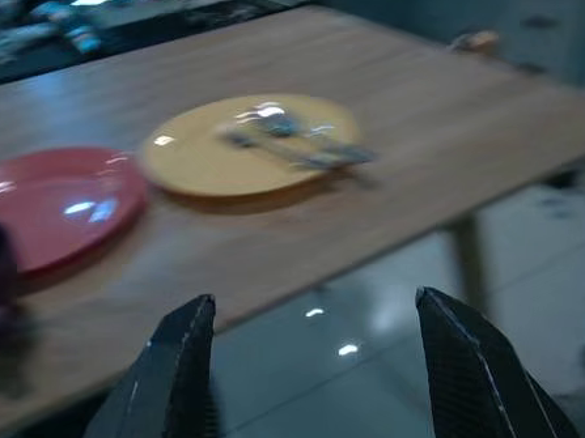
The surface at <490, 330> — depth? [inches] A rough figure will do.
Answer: About 4 in from the camera.
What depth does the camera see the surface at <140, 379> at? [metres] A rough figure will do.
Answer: Looks like 0.08 m.
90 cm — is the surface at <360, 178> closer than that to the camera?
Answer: yes
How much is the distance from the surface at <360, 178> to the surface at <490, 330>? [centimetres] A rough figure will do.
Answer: roughly 36 cm
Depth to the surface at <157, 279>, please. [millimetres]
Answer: It's about 377 mm away.
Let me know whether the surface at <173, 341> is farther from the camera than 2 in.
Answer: yes
